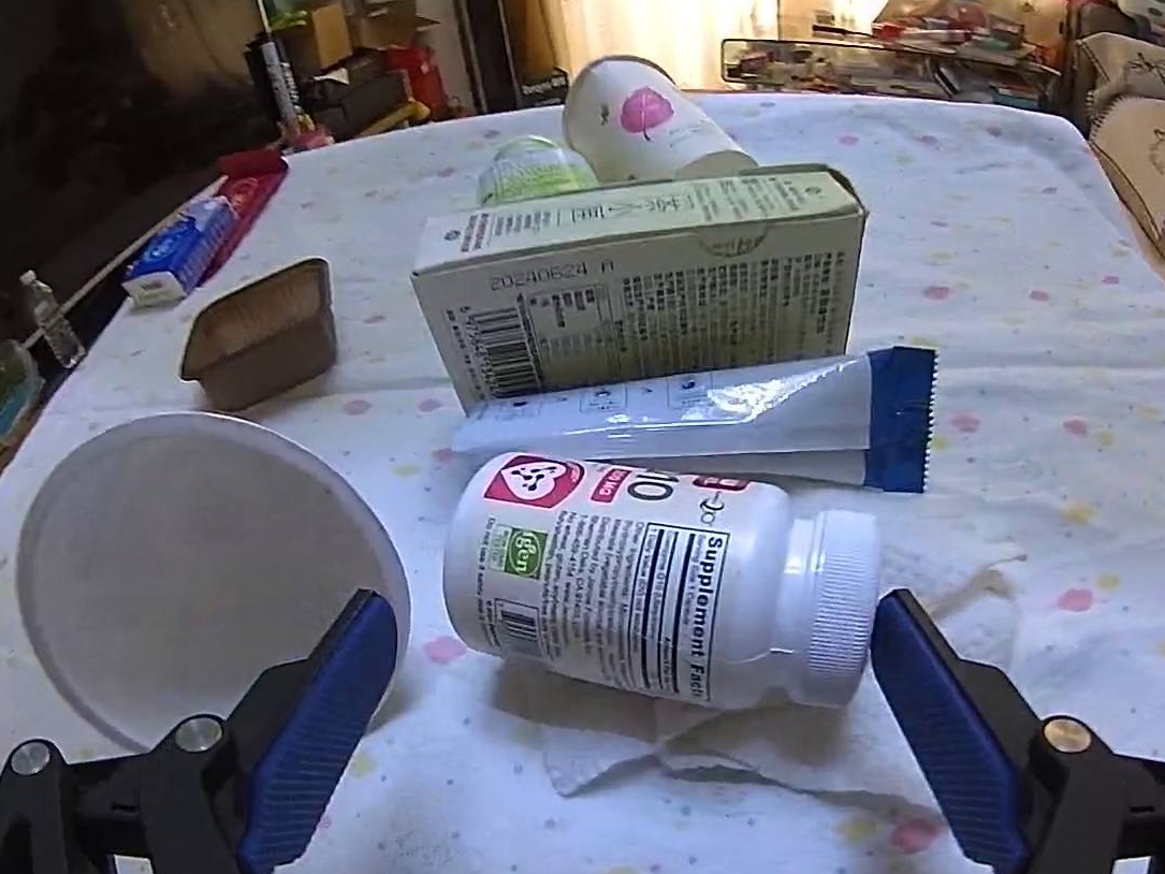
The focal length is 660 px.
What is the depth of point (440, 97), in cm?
210.6
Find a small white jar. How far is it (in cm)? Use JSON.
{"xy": [682, 586], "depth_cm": 11.2}
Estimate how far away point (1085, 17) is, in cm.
148.2
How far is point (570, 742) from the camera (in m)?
0.136
